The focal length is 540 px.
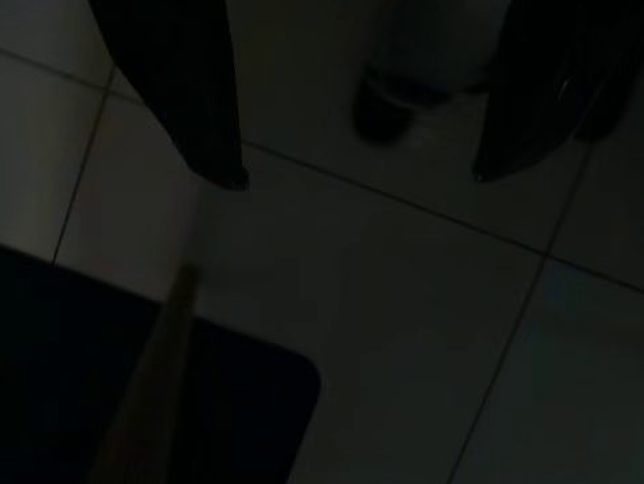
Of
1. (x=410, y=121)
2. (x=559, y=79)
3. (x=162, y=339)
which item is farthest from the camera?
(x=410, y=121)

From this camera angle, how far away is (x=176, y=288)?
0.63 metres

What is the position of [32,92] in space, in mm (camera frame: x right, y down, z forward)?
(-380, -197, 689)

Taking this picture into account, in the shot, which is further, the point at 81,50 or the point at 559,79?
the point at 81,50

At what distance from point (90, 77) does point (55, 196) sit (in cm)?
16.5

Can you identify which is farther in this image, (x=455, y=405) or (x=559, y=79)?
(x=455, y=405)

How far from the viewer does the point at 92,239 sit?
2.311ft

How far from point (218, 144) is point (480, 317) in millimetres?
656

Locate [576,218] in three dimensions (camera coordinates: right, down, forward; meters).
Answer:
(0.325, -0.030, 0.676)

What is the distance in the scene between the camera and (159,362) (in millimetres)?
473

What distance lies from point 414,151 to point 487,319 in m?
0.24

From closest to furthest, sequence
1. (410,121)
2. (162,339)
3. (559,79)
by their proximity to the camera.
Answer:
(559,79)
(162,339)
(410,121)

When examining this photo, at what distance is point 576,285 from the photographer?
686 millimetres

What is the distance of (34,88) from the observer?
0.69 meters

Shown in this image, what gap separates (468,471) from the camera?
0.72 metres

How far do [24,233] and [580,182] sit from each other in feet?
2.41

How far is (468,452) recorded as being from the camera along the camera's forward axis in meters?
0.72

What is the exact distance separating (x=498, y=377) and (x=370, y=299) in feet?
0.66

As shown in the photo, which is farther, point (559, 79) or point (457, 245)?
point (457, 245)

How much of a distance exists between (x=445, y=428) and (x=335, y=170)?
37.8cm

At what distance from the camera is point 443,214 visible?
68.1cm

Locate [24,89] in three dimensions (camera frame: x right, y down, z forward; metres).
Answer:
(-0.391, -0.201, 0.690)

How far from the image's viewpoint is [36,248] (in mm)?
712
